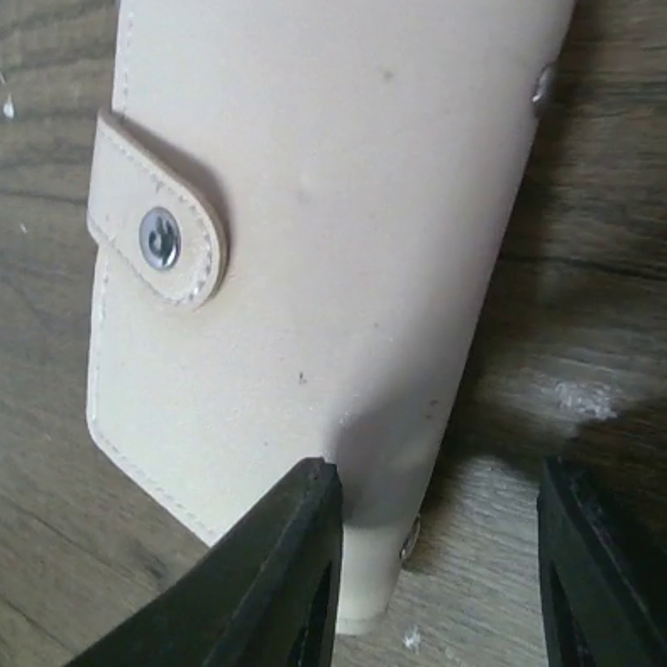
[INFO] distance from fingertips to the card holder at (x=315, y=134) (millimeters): 55
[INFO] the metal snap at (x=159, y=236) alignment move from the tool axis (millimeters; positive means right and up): -45, +30
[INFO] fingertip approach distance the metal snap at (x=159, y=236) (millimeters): 25
